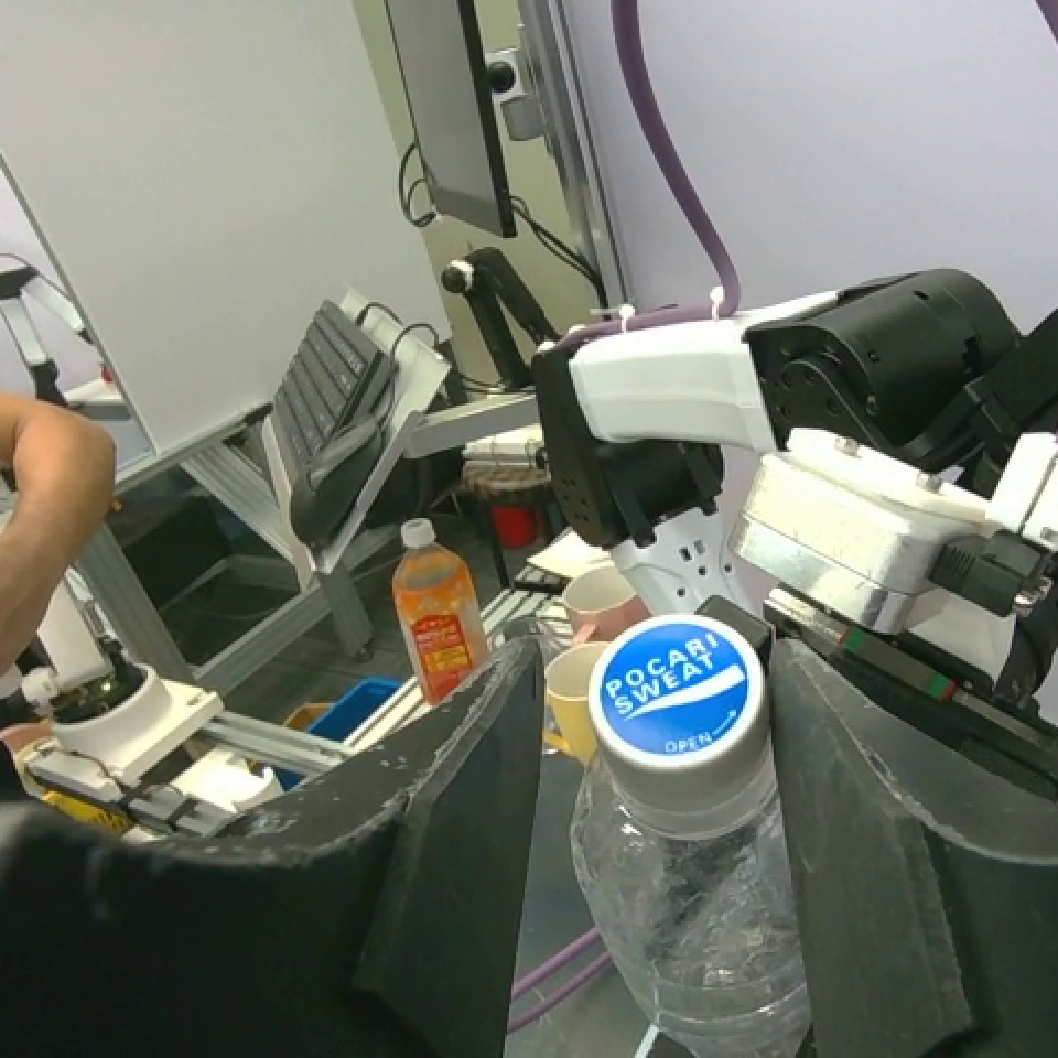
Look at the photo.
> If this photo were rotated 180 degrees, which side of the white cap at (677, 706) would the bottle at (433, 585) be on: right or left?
right
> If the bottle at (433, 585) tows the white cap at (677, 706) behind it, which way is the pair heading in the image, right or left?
left
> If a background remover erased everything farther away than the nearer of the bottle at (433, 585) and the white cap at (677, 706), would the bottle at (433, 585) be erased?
yes
